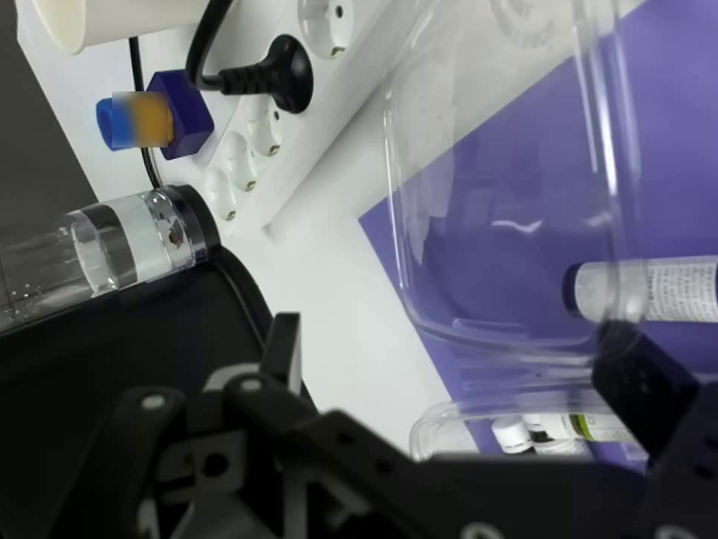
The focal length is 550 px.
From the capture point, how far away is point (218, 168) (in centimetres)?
38.6

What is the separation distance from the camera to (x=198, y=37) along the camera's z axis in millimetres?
212

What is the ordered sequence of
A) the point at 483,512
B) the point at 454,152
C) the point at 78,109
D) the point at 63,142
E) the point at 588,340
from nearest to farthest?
1. the point at 483,512
2. the point at 588,340
3. the point at 454,152
4. the point at 78,109
5. the point at 63,142

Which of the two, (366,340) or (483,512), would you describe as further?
(366,340)

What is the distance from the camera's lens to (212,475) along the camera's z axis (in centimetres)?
11.4

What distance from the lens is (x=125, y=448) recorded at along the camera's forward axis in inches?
3.69

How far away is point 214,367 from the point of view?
0.472 metres

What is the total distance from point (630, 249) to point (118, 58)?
0.499 meters

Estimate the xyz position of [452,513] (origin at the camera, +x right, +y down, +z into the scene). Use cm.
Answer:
(1.2, 3.2, 7.3)

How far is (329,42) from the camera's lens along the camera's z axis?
0.877 feet

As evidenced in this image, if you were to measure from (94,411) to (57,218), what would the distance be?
0.169 metres

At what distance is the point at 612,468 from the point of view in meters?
0.096

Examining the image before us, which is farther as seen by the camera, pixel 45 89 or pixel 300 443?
pixel 45 89

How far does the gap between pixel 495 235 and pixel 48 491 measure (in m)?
0.352

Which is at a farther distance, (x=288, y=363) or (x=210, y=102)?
(x=210, y=102)

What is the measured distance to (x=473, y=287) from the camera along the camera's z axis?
302 millimetres

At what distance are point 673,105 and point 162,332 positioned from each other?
1.303 feet

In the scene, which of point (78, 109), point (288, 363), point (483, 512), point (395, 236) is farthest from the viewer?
point (78, 109)

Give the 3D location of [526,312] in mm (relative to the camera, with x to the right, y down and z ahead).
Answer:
(85, 22, 281)

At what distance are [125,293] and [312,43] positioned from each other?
292mm

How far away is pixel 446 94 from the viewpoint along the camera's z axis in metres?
0.273

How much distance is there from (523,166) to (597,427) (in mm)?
119

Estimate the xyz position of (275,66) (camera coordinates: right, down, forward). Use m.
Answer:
(-0.042, -0.103, 0.278)
